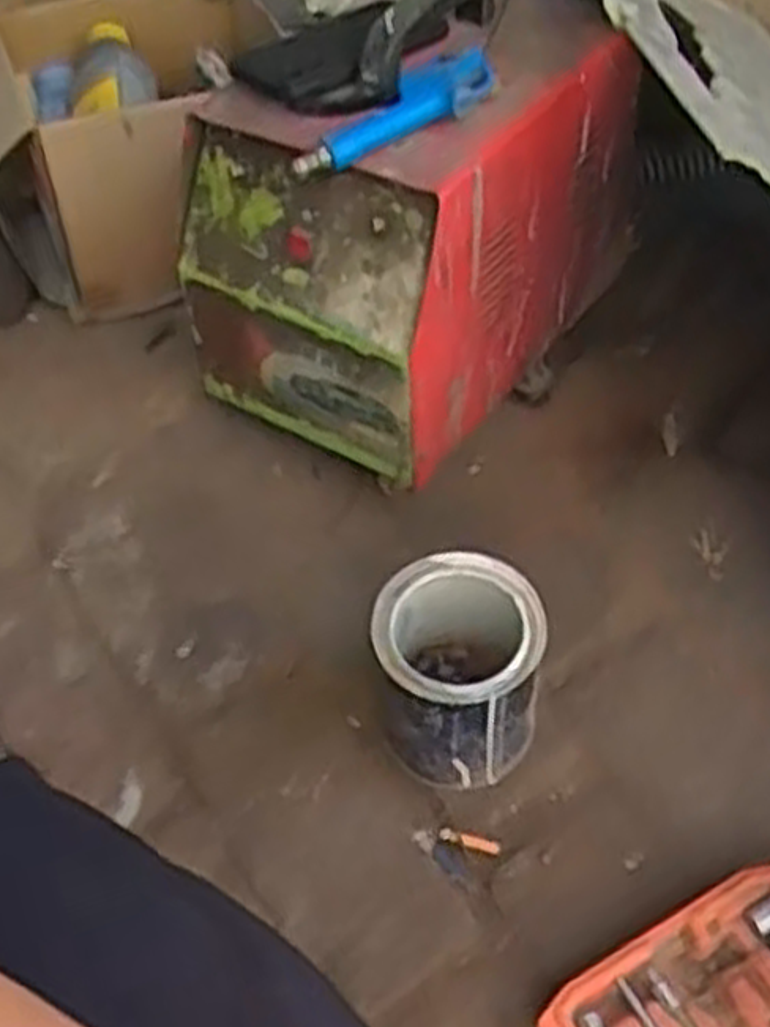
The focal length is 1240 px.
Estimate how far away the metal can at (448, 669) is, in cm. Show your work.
Opposite edges: (456, 549), (455, 790)
Actual size across the view ≈ 15.8 cm
Apparent size = √((456 - 455)² + (790 - 549)²) = 241 px
Distance from the camera = focal length × actual size / apparent size = 1240 × 15.8 / 241 = 81.3 cm
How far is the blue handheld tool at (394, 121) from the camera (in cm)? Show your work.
Opposite edges: (293, 163), (493, 69)
Actual size across the view ≈ 14.8 cm
Apparent size = √((493 - 293)² + (163 - 69)²) = 221 px
Distance from the camera = focal length × actual size / apparent size = 1240 × 14.8 / 221 = 83.0 cm
